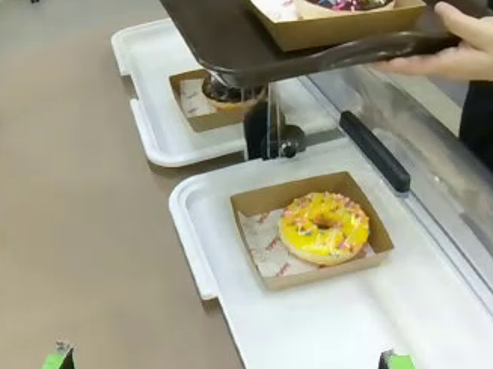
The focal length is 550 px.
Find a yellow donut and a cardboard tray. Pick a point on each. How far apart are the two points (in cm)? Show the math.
Yellow donut: pixel (324, 228), depth ≈ 56.8 cm
Cardboard tray: pixel (264, 199), depth ≈ 61.9 cm
Gap across the image ≈ 6.6 cm
Depth gap = 61.9 - 56.8 = 5.1 cm
Total distance = sqrt(gap across the image^2 + depth gap^2) = sqrt(6.6^2 + 5.1^2) = 8.3 cm
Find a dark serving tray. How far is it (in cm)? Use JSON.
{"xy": [201, 2], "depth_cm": 53.0}
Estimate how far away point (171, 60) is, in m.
0.917
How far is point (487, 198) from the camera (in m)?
0.365
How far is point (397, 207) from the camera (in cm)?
60.5
